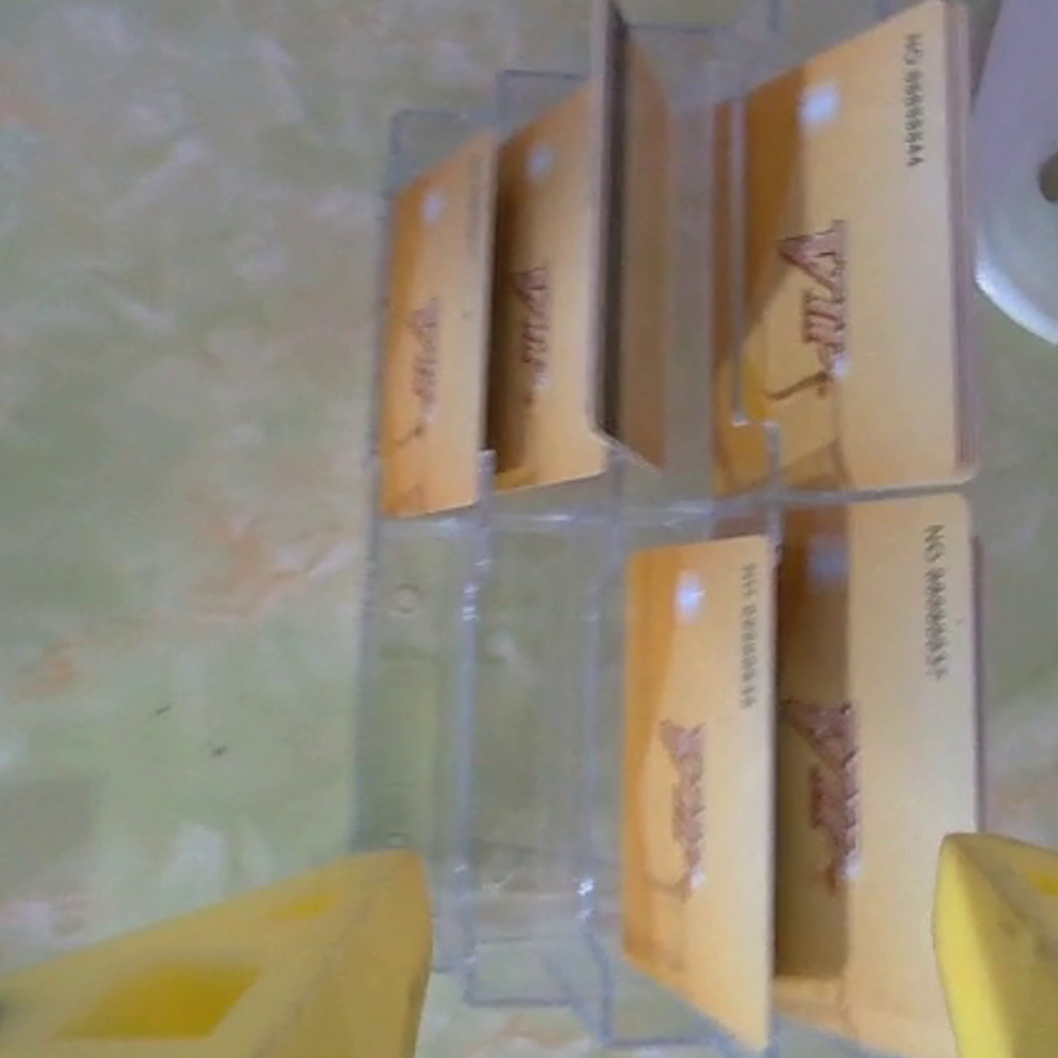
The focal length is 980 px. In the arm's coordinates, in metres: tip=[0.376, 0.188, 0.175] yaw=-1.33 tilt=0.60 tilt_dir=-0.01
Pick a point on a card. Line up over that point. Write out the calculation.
Card: at (696, 691)
Going straight down, the gripper lands at: (575, 738)
Offset right in the image ≈ 0.019 m
Offset up in the image ≈ 0.014 m
Image right, in the arm's axes = (cos(yaw), sin(yaw)) = (cos(-1.33), sin(-1.33)) = (0.238, -0.971)
Image up, in the arm's axes = (-sin(yaw), cos(yaw)) = (0.971, 0.238)
Move = offset right × image right + offset up × image up = 0.019 × (0.238, -0.971) + 0.014 × (0.971, 0.238) = (0.018, -0.015) m
New position = tip + move = (0.376, 0.188) + (0.018, -0.015) = (0.394, 0.173) m
Distance to move = √(0.018² + (-0.015)²) = 0.023 m
Lined up already (within 0.02 m)? 0.023 ≥ 0.02, so no
